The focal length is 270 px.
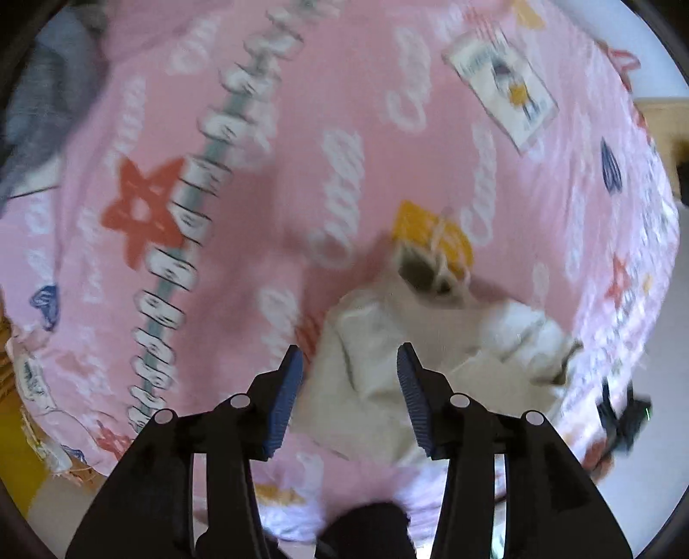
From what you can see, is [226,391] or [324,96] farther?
[226,391]

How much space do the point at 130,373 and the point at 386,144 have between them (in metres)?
0.533

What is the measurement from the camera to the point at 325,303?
1.102ft

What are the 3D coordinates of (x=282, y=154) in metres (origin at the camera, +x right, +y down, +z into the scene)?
(-0.074, -0.151, 0.270)

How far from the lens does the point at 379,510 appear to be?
0.499m

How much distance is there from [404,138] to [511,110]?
8.29 inches

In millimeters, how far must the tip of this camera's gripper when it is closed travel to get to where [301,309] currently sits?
211

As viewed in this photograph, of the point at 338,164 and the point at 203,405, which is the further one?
the point at 203,405

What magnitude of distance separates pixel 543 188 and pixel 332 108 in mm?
358

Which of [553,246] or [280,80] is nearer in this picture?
[280,80]

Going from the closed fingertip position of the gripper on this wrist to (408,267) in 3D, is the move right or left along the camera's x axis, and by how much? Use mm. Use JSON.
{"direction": "right", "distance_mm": 73}

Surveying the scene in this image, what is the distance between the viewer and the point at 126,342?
305 mm

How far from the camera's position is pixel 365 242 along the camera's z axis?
0.320 meters

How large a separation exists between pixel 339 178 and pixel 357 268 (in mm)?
114

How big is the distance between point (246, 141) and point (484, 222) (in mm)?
332

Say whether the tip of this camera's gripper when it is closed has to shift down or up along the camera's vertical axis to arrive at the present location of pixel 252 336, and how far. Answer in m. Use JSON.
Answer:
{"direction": "down", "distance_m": 0.034}

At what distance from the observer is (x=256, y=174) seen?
0.273m

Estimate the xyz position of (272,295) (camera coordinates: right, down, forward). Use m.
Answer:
(-0.094, 0.013, 0.321)

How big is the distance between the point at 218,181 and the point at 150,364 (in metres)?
0.306

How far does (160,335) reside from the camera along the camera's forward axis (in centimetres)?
31.1

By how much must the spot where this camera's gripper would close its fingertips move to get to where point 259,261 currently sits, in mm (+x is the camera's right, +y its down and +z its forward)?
(-106, -64, 175)

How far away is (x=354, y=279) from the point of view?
0.331m

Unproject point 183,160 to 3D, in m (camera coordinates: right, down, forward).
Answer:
(-0.201, -0.153, 0.251)

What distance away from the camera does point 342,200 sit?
0.980 ft

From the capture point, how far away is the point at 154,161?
0.241m
